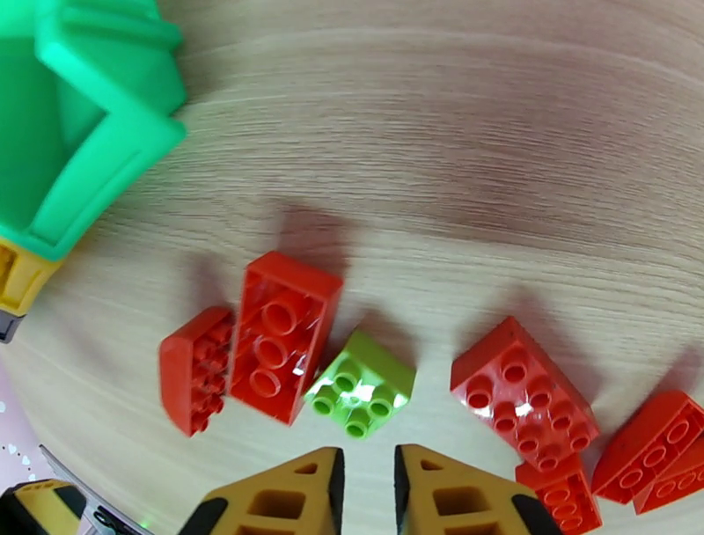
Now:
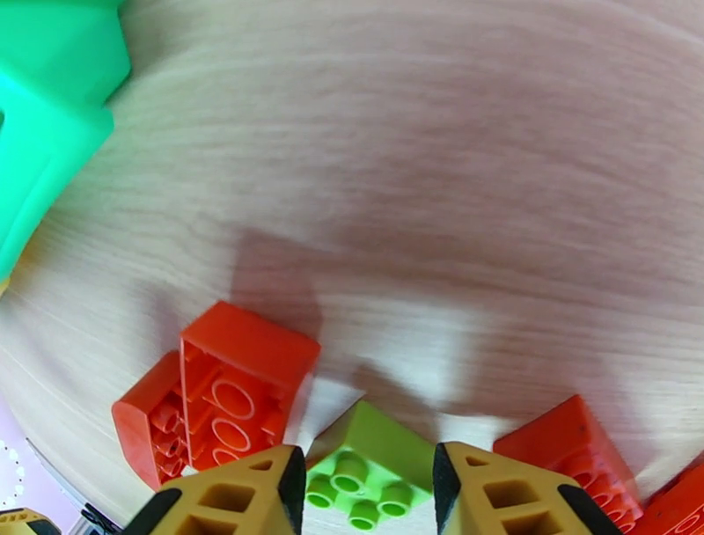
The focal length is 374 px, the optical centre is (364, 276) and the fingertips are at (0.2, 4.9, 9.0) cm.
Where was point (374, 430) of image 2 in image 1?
[366, 346]
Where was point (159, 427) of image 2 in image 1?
[199, 358]
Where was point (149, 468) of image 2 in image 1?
[183, 406]
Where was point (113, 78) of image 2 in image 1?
[174, 102]
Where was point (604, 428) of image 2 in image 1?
[543, 349]
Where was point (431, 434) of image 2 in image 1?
[406, 353]
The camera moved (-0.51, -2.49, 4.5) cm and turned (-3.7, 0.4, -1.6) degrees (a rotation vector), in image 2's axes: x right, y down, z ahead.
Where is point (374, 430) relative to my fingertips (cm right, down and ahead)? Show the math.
Match in image 1: (366, 346)
Lens distortion: too large to triangulate
Depth ≈ 9.7 cm
Right of the camera ≈ 0.3 cm
Down from the camera ≈ 4.3 cm
From the fingertips = (right, down, depth) − fingertips = (0.3, 4.3, 9.7) − (0.2, 4.9, 9.0) = (0.1, -0.6, 0.7) cm
Is that point where the fingertips would close? maybe
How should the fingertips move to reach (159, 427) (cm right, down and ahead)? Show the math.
Match in image 1: (199, 358)
Lens distortion: too large to triangulate
Depth ≈ 9.5 cm
Right of the camera ≈ -6.4 cm
Down from the camera ≈ 4.7 cm
From the fingertips = (right, down, depth) − fingertips = (-6.4, 4.7, 9.5) − (0.2, 4.9, 9.0) = (-6.6, -0.2, 0.5) cm
Is that point where the fingertips would close? no
